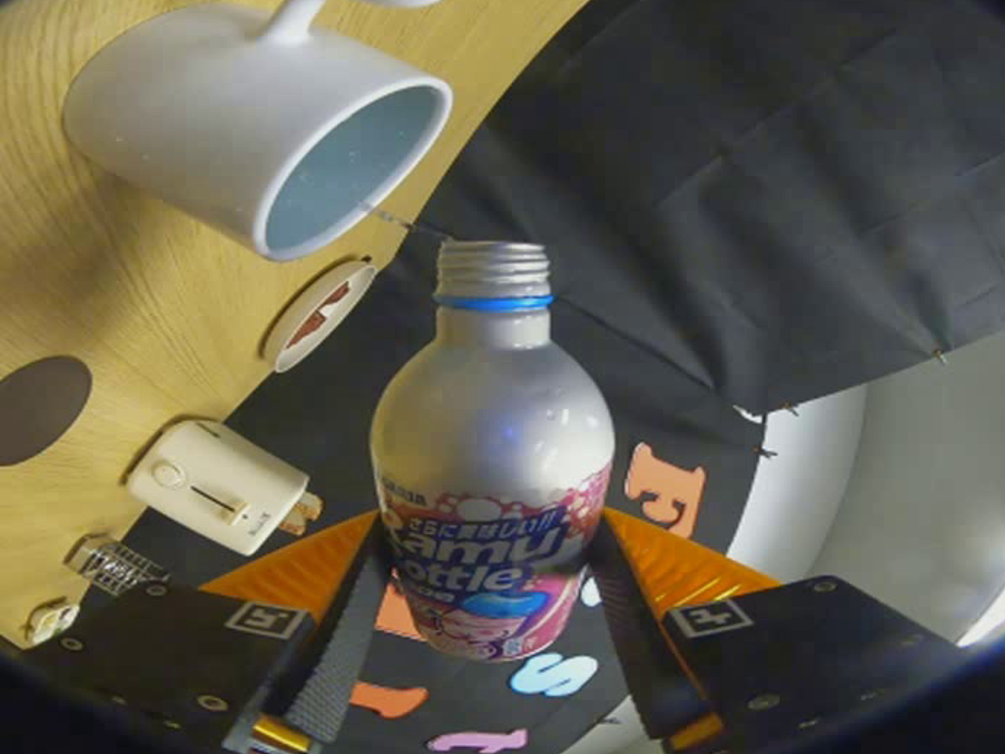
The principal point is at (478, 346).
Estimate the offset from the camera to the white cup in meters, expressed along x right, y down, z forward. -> (-0.051, -0.058, 0.078)
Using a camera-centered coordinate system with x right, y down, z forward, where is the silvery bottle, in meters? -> (0.003, 0.020, 0.100)
